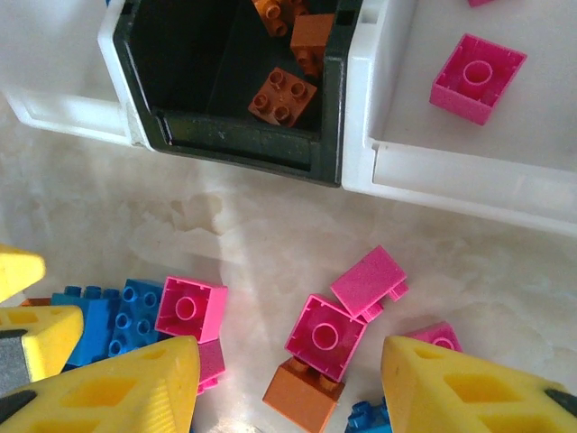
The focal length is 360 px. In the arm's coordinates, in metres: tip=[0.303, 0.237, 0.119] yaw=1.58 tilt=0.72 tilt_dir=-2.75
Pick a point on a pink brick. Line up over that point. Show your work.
Pink brick: pixel (325, 336)
Spot straight below the gripper: (346, 327)
Offset right in the picture ≈ -0.010 m
Offset up in the picture ≈ -0.004 m
Picture right, in the arm's axes = (cos(yaw), sin(yaw)) = (cos(1.58), sin(1.58)) = (-0.009, 1.000)
Picture up, in the arm's axes = (-sin(yaw), cos(yaw)) = (-1.000, -0.009)
Move = offset right × picture right + offset up × picture up = -0.010 × (-0.009, 1.000) + (-0.004) × (-1.000, -0.009) = (0.004, -0.010) m
New position = tip + move = (0.303, 0.237) + (0.004, -0.010) = (0.307, 0.227) m
Length of the move = √(0.004² + (-0.010)²) = 0.011 m
Lined up before the move (within 0.02 m)? 0.011 < 0.02, so yes
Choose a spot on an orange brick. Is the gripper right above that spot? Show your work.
Orange brick: pixel (299, 392)
Spot straight below the gripper: (346, 327)
Offset right in the picture ≈ -0.021 m
Offset up in the picture ≈ -0.029 m
Picture right, in the arm's axes = (cos(yaw), sin(yaw)) = (cos(1.58), sin(1.58)) = (-0.009, 1.000)
Picture up, in the arm's axes = (-sin(yaw), cos(yaw)) = (-1.000, -0.009)
Move = offset right × picture right + offset up × picture up = -0.021 × (-0.009, 1.000) + (-0.029) × (-1.000, -0.009) = (0.029, -0.021) m
New position = tip + move = (0.303, 0.237) + (0.029, -0.021) = (0.332, 0.216) m
Length of the move = √(0.029² + (-0.021)²) = 0.036 m
Lined up (within 0.02 m)? 0.036 ≥ 0.02, so no
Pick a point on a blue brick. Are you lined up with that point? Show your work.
Blue brick: pixel (367, 419)
Spot straight below the gripper: (346, 327)
Offset right in the picture ≈ 0.009 m
Offset up in the picture ≈ -0.040 m
Picture right, in the arm's axes = (cos(yaw), sin(yaw)) = (cos(1.58), sin(1.58)) = (-0.009, 1.000)
Picture up, in the arm's axes = (-sin(yaw), cos(yaw)) = (-1.000, -0.009)
Move = offset right × picture right + offset up × picture up = 0.009 × (-0.009, 1.000) + (-0.040) × (-1.000, -0.009) = (0.040, 0.009) m
New position = tip + move = (0.303, 0.237) + (0.040, 0.009) = (0.343, 0.246) m
Length of the move = √(0.040² + 0.009²) = 0.041 m
Lined up (within 0.02 m)? 0.041 ≥ 0.02, so no
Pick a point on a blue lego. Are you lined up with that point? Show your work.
Blue lego: pixel (135, 331)
Spot straight below the gripper: (346, 327)
Offset right in the picture ≈ -0.126 m
Offset up in the picture ≈ -0.005 m
Picture right, in the arm's axes = (cos(yaw), sin(yaw)) = (cos(1.58), sin(1.58)) = (-0.009, 1.000)
Picture up, in the arm's axes = (-sin(yaw), cos(yaw)) = (-1.000, -0.009)
Move = offset right × picture right + offset up × picture up = -0.126 × (-0.009, 1.000) + (-0.005) × (-1.000, -0.009) = (0.006, -0.126) m
New position = tip + move = (0.303, 0.237) + (0.006, -0.126) = (0.309, 0.111) m
Length of the move = √(0.006² + (-0.126)²) = 0.126 m
Lined up (within 0.02 m)? 0.126 ≥ 0.02, so no
